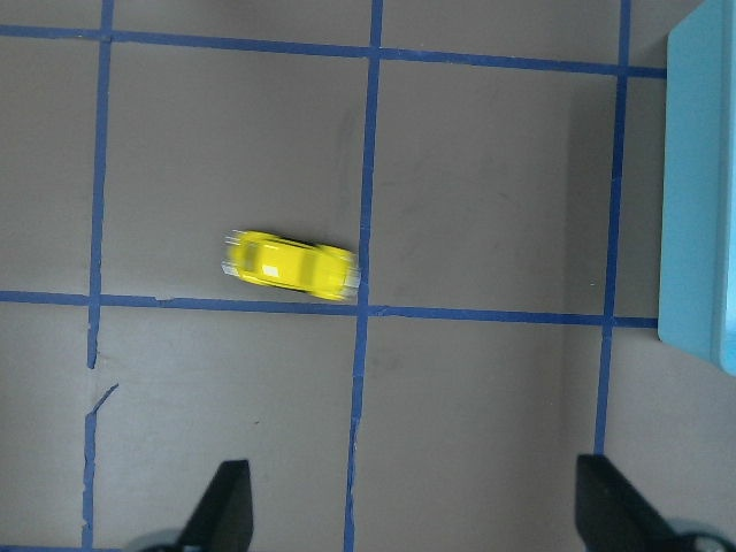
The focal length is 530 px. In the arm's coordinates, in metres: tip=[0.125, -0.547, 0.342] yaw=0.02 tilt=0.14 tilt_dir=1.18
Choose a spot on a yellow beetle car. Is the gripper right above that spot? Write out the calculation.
Yellow beetle car: pixel (320, 270)
Where the gripper would land: (363, 345)
Error right in the image ≈ -0.039 m
Error up in the image ≈ 0.070 m
Image right, in the arm's axes = (cos(yaw), sin(yaw)) = (cos(0.02), sin(0.02)) = (1.000, 0.020)
Image up, in the arm's axes = (-sin(yaw), cos(yaw)) = (-0.020, 1.000)
Move = error right × image right + error up × image up = -0.039 × (1.000, 0.020) + 0.070 × (-0.020, 1.000) = (-0.040, 0.069) m
Target = tip + move = (0.125, -0.547) + (-0.040, 0.069) = (0.085, -0.478) m
Distance to move = √((-0.040)² + 0.069²) = 0.080 m
Lined up (within 0.02 m)? 0.080 ≥ 0.02, so no
